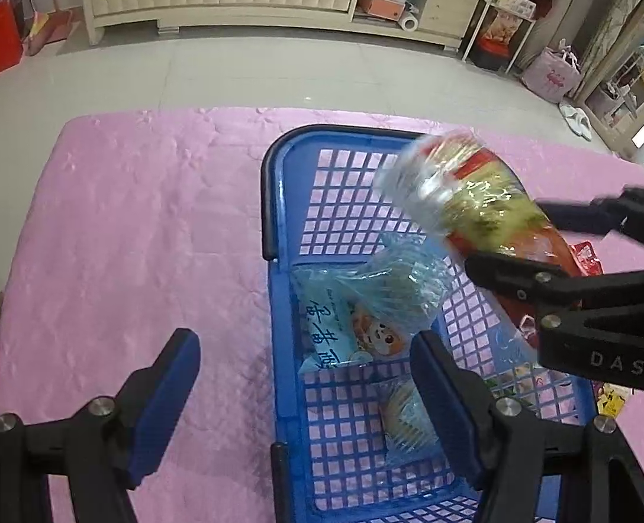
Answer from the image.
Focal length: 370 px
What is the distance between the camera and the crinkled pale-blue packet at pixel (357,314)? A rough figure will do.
25 centimetres or so.
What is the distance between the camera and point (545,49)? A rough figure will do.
132 centimetres or so.
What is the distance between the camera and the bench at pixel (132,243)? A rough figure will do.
28 centimetres or so.
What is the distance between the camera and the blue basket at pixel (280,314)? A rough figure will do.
15 centimetres or so.
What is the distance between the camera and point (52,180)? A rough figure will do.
29 centimetres or so.
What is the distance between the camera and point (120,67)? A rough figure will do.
103 centimetres or so.
